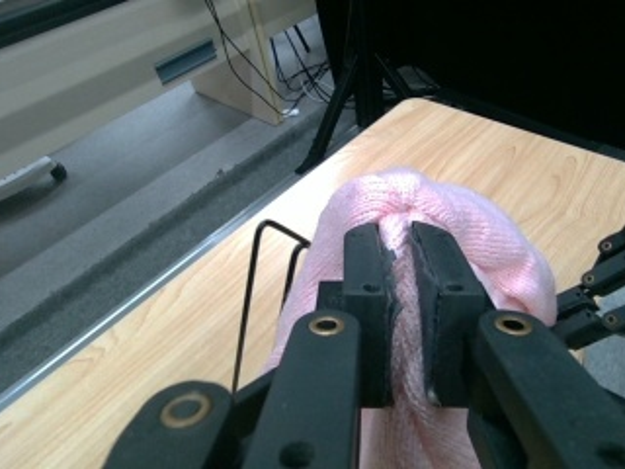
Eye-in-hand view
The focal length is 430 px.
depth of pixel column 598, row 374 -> 292 millimeters
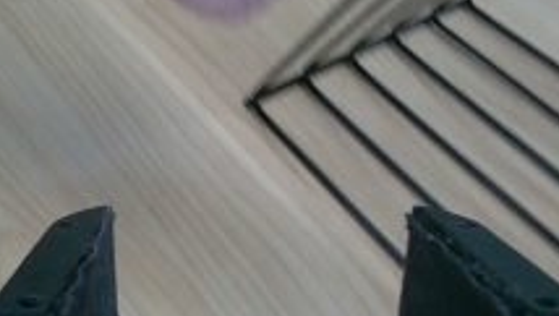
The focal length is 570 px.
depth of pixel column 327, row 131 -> 279 millimeters
